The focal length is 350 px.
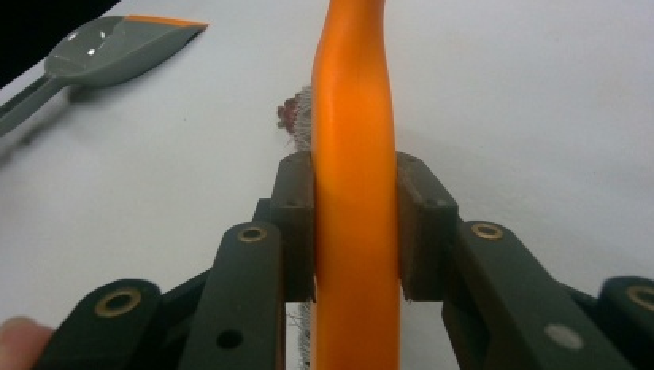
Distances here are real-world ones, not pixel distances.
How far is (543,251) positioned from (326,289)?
0.129 meters

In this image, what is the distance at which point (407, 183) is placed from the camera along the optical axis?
85 millimetres

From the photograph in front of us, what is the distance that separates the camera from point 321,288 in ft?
0.281

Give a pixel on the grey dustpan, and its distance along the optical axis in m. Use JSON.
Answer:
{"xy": [115, 48], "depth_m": 0.438}

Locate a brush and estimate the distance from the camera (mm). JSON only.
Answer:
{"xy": [353, 113], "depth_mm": 76}

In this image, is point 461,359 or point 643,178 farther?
point 643,178

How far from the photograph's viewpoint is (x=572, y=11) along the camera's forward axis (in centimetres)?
24.6

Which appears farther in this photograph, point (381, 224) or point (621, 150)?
point (621, 150)

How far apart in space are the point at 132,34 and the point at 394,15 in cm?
34.6

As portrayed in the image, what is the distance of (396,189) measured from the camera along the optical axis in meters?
0.087

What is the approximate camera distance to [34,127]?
38.5 cm

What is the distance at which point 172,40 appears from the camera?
0.374m

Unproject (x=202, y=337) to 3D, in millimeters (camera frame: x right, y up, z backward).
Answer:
(-18, -22, -48)

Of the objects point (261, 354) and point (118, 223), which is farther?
point (118, 223)

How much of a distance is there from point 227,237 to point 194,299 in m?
0.014

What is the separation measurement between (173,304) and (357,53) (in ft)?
0.211

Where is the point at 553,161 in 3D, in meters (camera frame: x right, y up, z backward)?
(0.123, 0.013, -0.187)

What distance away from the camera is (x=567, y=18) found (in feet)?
0.801

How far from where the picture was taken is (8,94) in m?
0.458
